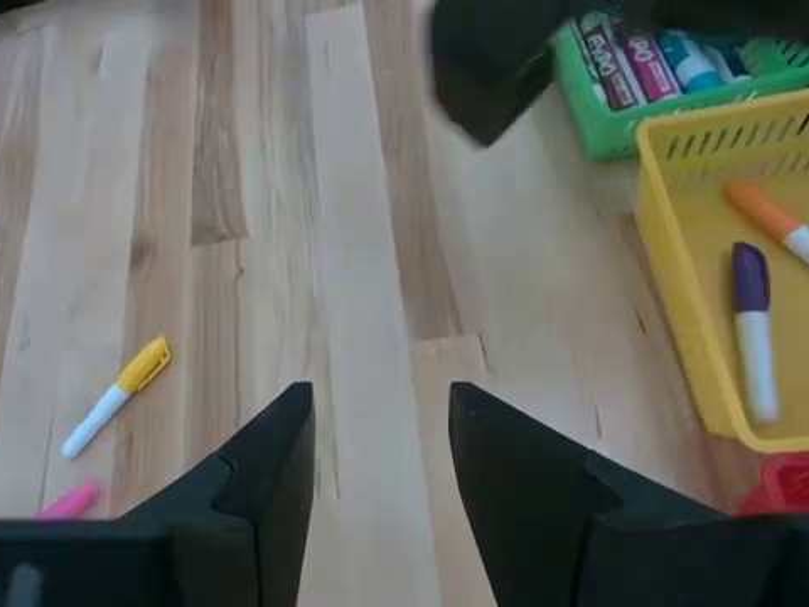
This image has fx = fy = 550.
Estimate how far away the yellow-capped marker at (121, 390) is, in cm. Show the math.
Actual size: about 8.7 cm
Opposite edges: (61, 451), (168, 344)
Apparent size = sqrt((168 - 61)^2 + (451 - 344)^2) = 151 px
Distance from the camera = focal length * actual size / apparent size = 550 * 8.7 / 151 = 31.7 cm
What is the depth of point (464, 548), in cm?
25.7
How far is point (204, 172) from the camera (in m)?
0.379
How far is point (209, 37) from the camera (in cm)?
42.9
